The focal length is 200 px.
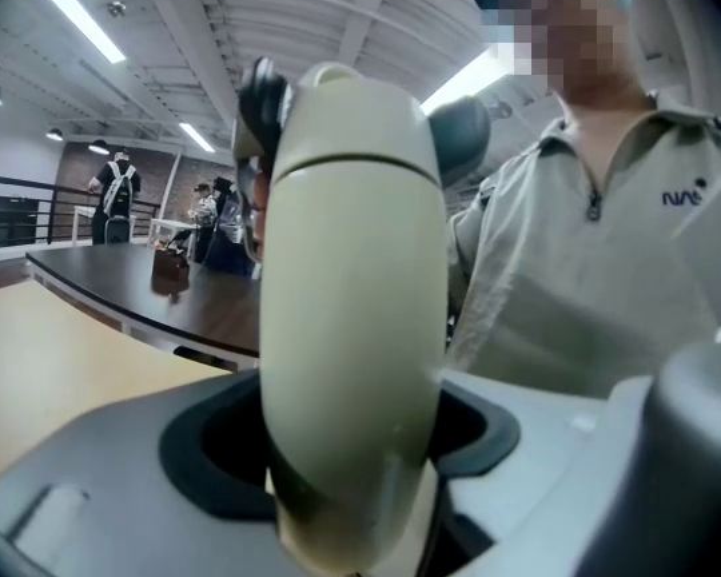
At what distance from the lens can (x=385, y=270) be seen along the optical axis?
0.060 m

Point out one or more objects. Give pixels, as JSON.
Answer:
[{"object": "cup", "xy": [350, 338]}]

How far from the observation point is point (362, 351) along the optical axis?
0.058 m

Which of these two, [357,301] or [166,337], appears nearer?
[357,301]

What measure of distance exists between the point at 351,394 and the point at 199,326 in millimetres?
675

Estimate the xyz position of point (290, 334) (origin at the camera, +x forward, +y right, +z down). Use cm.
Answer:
(6.3, -2.3, 1.5)

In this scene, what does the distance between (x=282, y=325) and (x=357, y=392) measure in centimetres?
3.2

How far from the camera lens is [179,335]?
45.0 cm

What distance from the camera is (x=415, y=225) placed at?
63 millimetres

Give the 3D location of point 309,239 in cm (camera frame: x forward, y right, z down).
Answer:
(6.0, -1.6, -1.5)

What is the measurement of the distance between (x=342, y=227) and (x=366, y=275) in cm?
1.6

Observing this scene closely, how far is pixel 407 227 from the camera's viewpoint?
0.062m

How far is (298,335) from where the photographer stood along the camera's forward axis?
6.2 cm

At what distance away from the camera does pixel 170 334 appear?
439 millimetres

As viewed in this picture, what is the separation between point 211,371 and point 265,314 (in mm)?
476

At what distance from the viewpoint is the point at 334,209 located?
5.8cm
